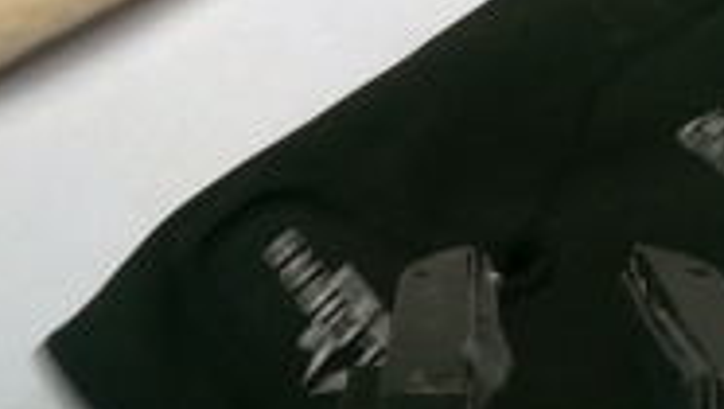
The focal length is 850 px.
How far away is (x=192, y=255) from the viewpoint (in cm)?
15.5

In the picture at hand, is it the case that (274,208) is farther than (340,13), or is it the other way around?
(340,13)

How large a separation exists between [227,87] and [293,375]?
0.092 metres

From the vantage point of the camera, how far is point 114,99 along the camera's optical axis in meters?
0.213

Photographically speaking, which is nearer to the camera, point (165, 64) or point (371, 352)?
point (371, 352)

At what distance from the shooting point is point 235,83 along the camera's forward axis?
21.0 cm

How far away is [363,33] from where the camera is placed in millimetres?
213

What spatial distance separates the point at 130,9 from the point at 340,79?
0.062m

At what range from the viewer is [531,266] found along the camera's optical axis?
148mm

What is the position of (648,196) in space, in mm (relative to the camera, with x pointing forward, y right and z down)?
(152, 53, -2)

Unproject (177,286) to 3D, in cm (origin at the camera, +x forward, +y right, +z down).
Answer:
(15.3, -3.2, 1.5)

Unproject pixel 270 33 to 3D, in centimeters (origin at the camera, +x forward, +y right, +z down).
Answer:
(21.8, -2.1, -4.2)

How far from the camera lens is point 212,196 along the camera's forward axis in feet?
0.540

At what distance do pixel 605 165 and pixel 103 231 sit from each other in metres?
0.107

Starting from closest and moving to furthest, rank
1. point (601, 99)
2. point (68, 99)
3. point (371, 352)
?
point (371, 352)
point (601, 99)
point (68, 99)

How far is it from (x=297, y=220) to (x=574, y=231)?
5.0 centimetres

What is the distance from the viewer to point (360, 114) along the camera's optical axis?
16.9 centimetres

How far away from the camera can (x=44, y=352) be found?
15.8cm

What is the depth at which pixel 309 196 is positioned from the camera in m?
0.157

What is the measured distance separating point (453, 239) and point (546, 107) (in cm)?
3.5

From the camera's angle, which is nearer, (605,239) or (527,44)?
(605,239)

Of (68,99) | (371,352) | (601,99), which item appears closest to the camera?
(371,352)

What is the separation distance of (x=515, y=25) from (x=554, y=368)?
0.078m
